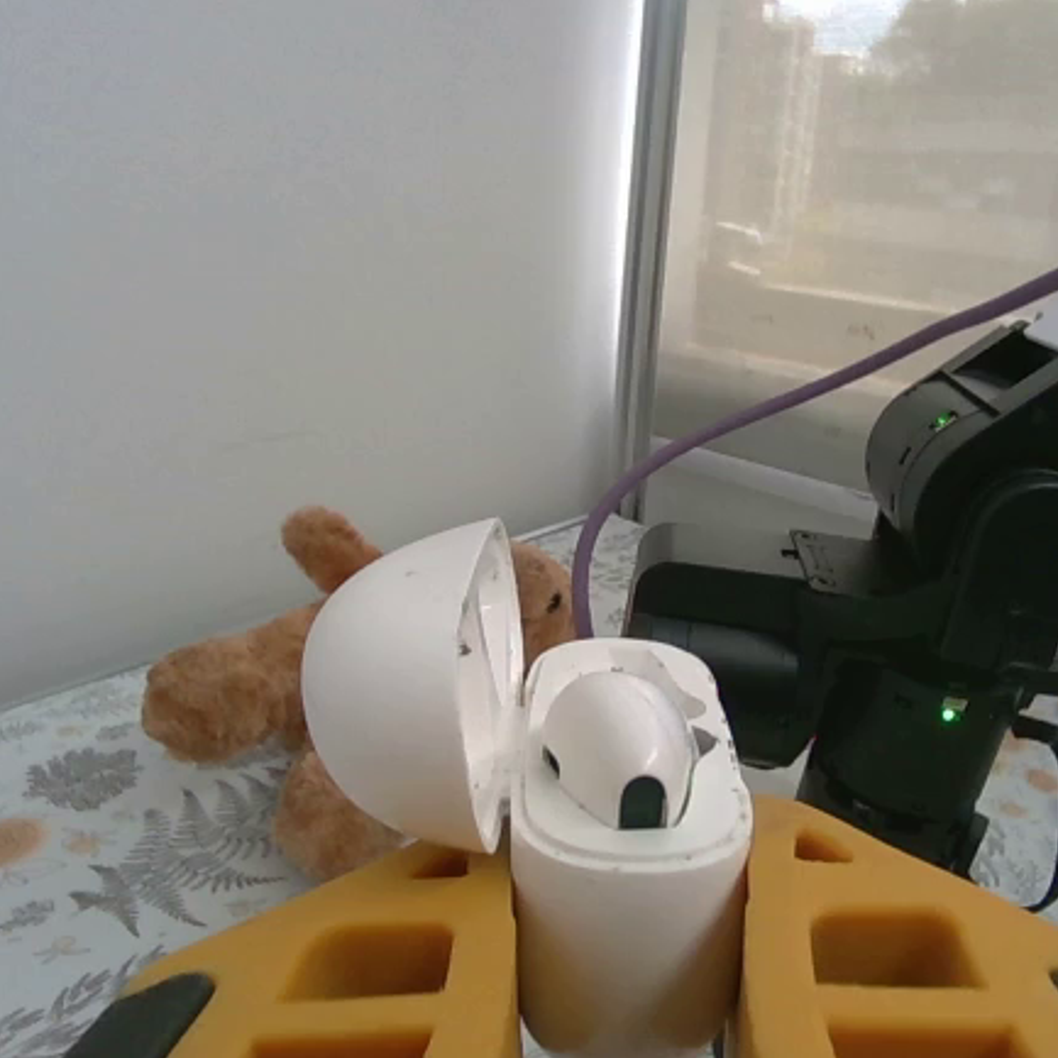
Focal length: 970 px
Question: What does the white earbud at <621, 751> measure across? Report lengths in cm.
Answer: 1.3 centimetres.

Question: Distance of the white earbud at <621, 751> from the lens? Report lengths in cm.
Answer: 7.8 centimetres.

